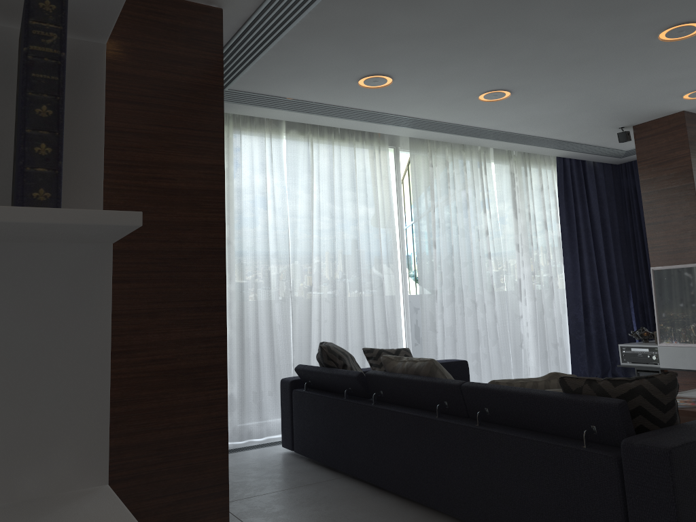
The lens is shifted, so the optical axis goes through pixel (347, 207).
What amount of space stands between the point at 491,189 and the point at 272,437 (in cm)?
329

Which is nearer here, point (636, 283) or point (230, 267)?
point (230, 267)

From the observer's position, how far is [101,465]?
2.77 ft

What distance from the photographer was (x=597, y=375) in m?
6.67

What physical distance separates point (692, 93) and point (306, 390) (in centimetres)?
382

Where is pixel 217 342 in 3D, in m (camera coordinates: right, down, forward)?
(-0.62, 0.64, 2.85)

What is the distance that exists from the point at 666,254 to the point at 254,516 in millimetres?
4275

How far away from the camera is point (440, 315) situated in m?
5.66

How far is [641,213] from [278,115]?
15.2 ft

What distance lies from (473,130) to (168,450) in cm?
398

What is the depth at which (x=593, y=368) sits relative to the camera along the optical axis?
21.8 ft

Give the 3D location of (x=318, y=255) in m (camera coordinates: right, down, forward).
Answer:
(-0.25, 0.41, 5.14)

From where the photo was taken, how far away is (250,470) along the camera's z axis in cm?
375

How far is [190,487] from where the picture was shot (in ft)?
8.79

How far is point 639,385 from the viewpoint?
2190 millimetres

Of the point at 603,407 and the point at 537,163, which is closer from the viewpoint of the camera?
the point at 603,407

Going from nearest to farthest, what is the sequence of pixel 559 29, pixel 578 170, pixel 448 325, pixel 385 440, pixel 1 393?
pixel 1 393, pixel 385 440, pixel 559 29, pixel 448 325, pixel 578 170

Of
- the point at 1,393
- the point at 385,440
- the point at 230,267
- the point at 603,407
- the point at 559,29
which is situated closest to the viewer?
the point at 1,393

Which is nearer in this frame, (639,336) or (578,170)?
(639,336)

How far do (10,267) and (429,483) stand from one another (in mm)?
2488

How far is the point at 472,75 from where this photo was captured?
14.0 feet

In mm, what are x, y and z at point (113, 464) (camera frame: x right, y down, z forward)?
(-991, 1086, 2534)

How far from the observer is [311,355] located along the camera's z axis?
194 inches
